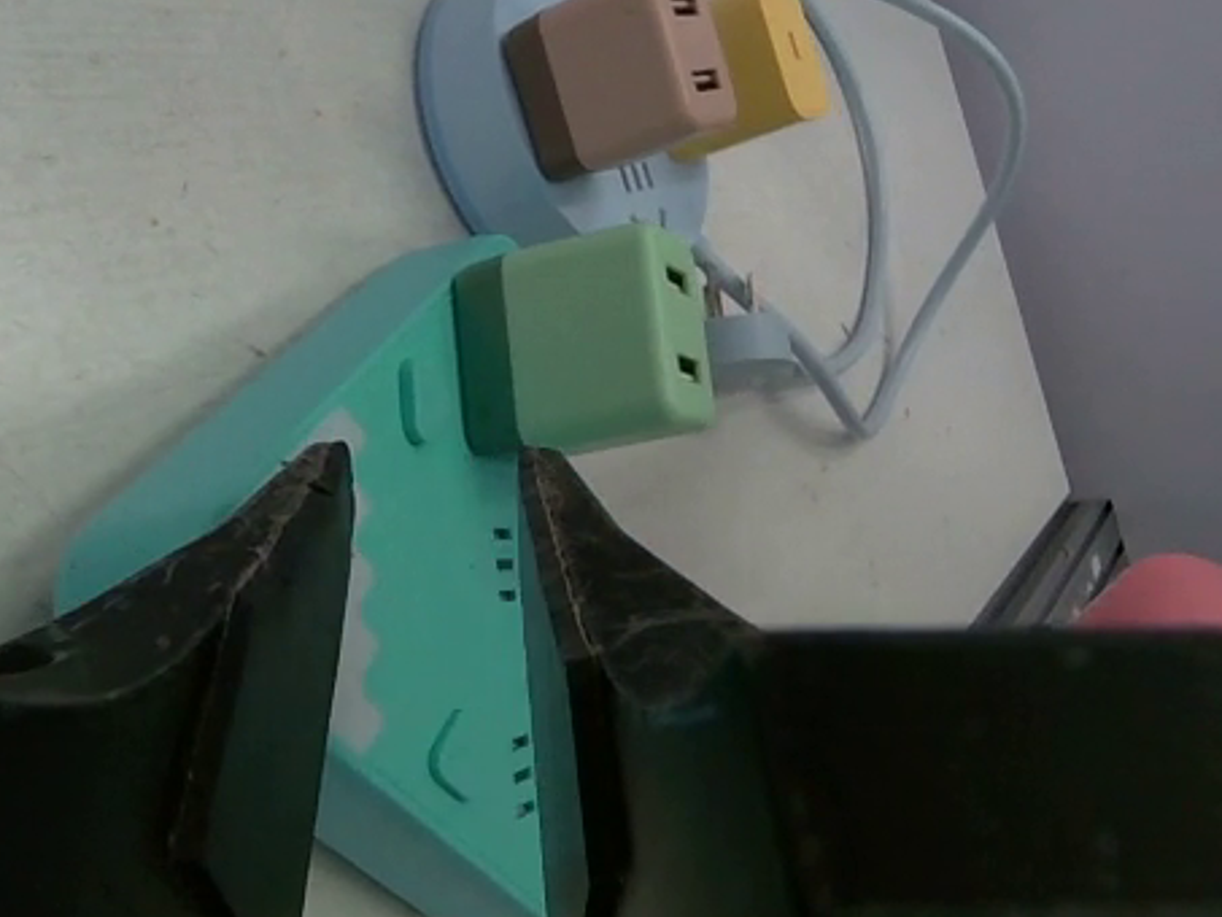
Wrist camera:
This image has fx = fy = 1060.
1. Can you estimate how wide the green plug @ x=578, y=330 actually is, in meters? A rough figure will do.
About 0.05 meters.
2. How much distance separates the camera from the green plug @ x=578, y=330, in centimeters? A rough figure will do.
20 centimeters or so.
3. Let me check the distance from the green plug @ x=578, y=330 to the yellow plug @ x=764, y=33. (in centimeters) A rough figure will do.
It's about 13 centimeters.
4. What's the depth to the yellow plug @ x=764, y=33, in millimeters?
Maybe 287 millimeters.
